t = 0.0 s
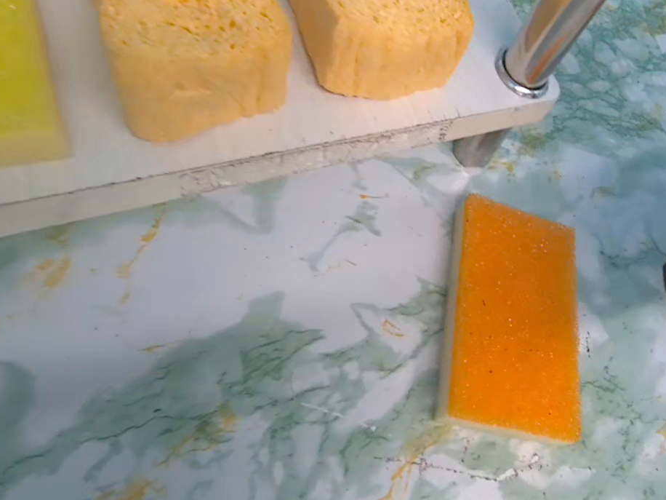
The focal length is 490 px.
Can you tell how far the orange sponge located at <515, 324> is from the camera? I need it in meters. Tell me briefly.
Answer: Depth: 0.235 metres.
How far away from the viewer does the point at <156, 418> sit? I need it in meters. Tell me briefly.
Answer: Looks like 0.212 metres.
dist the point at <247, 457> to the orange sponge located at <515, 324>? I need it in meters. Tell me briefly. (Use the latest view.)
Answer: Close to 0.137 metres.
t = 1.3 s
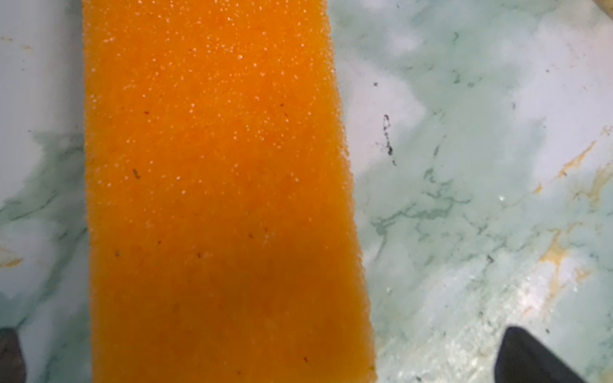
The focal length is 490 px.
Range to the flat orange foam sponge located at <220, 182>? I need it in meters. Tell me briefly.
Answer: I'd estimate 0.130 metres.
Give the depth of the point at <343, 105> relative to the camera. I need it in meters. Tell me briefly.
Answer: The depth is 0.156 metres.
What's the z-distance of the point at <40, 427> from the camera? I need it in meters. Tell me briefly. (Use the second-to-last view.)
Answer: It's about 0.205 metres away.
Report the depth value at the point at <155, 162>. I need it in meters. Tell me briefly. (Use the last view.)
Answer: Approximately 0.125 metres.
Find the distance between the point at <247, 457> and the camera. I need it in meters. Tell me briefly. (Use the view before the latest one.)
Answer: The point at <247, 457> sits about 0.209 metres away.
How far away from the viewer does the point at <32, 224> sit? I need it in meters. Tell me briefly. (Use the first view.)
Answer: Roughly 0.183 metres from the viewpoint.
